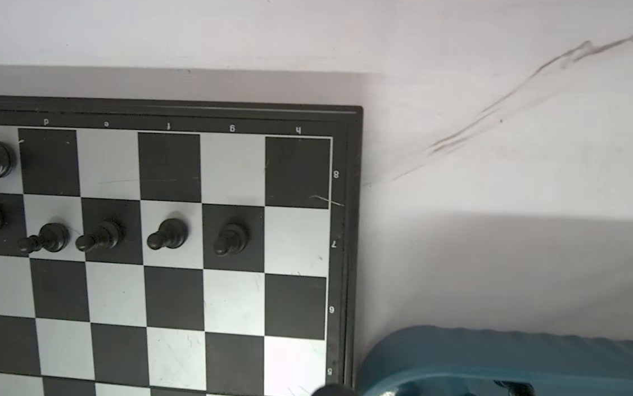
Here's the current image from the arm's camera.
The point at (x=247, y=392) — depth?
223 mm
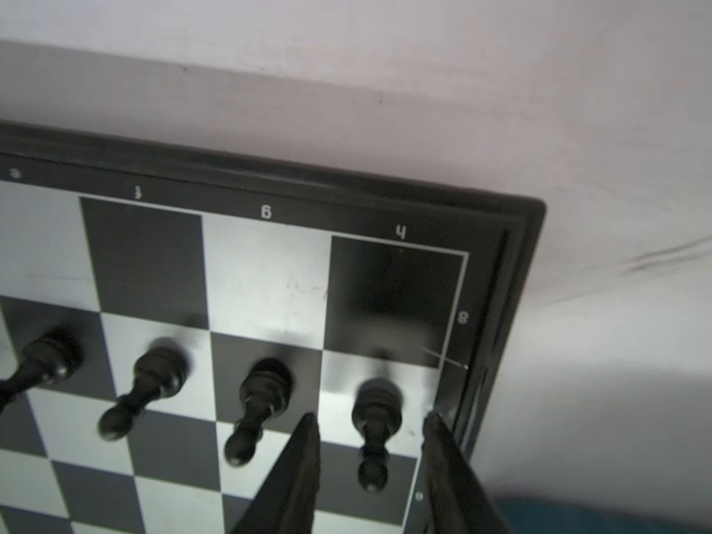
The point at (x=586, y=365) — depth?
116 mm
